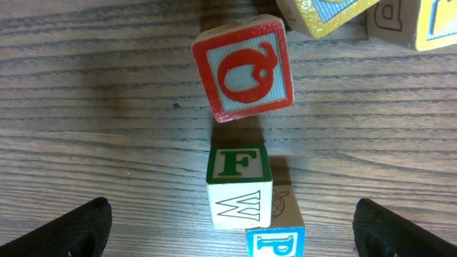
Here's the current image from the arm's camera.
If this photo were flipped vertically, which side of the wooden block at <238, 49> would the yellow cube at <315, 17> appear on, left or right? right
If depth keying removed only the more distant of the pale block at <276, 240> and the yellow cube at <315, 17>, would the yellow cube at <315, 17> disappear from the picture? no
If someone denied that the pale block at <276, 240> is farther from the camera than the yellow cube at <315, 17>, would they be right or wrong? wrong
Between the claim that the yellow cube at <315, 17> is further left than the wooden block at <238, 49> and the claim that the wooden block at <238, 49> is further left than the yellow cube at <315, 17>, which is mistaken, the second claim or the first claim? the first claim
